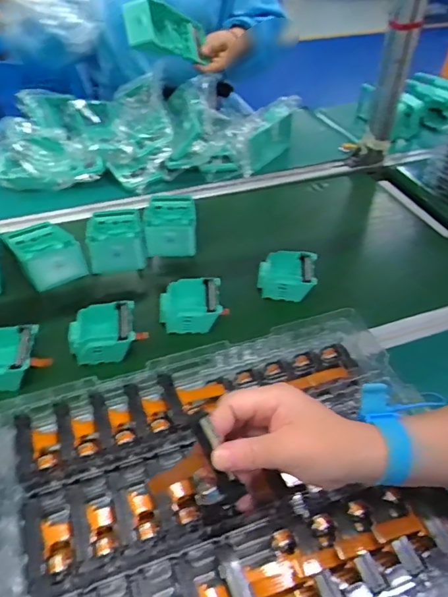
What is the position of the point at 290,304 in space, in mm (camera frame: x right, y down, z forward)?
(105, 9, 755)

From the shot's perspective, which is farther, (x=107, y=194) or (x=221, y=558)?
(x=107, y=194)

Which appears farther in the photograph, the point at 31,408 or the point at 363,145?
the point at 363,145

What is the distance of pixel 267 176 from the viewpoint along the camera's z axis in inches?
40.20

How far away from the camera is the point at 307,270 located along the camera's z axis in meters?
0.751

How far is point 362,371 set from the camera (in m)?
0.508

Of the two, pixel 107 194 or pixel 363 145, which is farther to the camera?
pixel 363 145

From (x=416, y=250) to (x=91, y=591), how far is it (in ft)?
2.827

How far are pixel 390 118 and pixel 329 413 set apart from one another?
4.656ft

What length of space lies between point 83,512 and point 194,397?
5.51 inches

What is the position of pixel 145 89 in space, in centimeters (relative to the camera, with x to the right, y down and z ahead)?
(-16.7, -44.6, 102.7)

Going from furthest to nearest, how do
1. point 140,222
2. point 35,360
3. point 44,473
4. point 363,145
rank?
point 363,145
point 140,222
point 35,360
point 44,473

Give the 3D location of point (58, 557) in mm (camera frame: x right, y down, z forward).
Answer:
(-122, 191, 354)

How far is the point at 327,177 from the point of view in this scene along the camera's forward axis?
1047 mm

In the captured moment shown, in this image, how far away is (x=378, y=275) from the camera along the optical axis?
1025 mm

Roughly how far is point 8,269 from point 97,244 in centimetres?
16.3

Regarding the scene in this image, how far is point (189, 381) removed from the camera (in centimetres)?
49.1

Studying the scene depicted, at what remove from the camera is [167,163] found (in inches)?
39.15

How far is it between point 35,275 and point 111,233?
16.8 centimetres

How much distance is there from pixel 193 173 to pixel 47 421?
70.7 cm

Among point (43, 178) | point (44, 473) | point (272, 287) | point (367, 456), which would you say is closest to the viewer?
point (367, 456)

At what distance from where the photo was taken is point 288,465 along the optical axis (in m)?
0.333

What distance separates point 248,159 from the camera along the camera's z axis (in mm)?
1048
